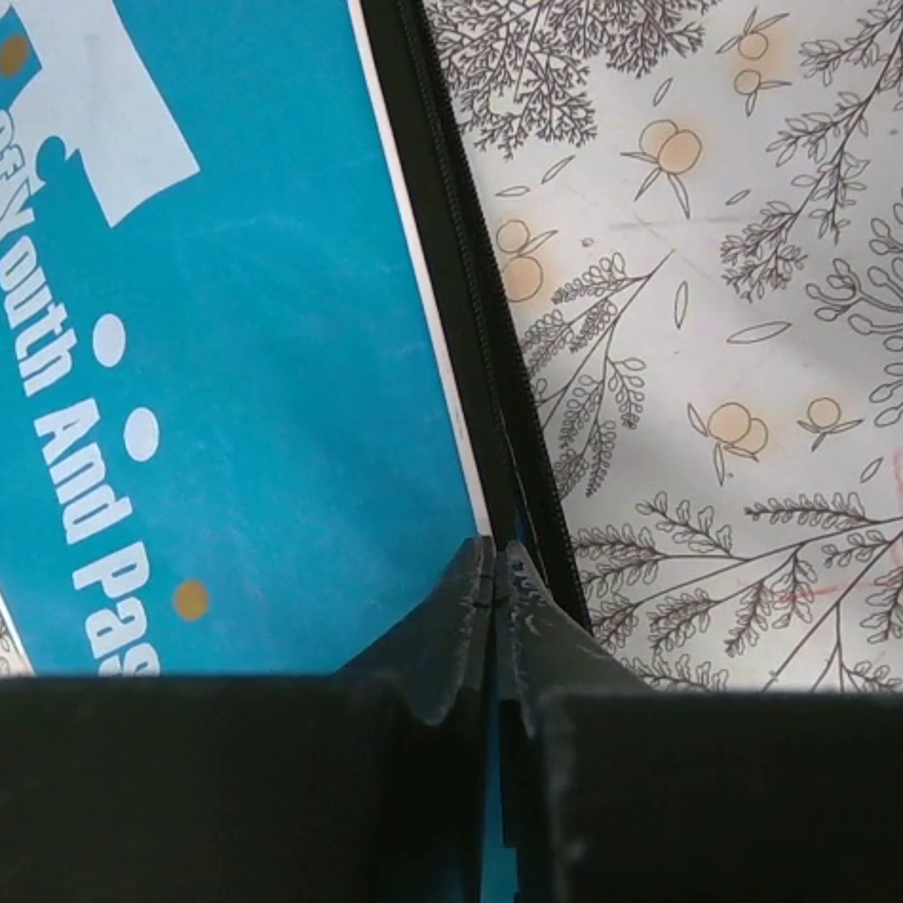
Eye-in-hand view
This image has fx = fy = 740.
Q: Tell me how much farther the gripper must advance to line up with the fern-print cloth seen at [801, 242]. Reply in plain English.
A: 0.065 m ahead.
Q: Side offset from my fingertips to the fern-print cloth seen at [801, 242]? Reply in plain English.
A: Maybe 0.069 m right.
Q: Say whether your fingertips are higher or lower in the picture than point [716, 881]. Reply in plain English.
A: In the picture, the fingertips appear higher than point [716, 881].
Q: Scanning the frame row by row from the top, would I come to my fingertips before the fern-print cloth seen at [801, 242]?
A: No.
